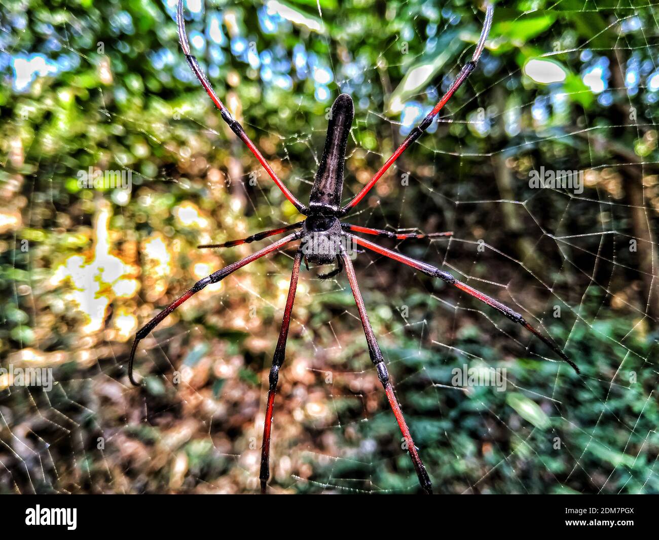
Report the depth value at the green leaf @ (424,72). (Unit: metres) 0.262
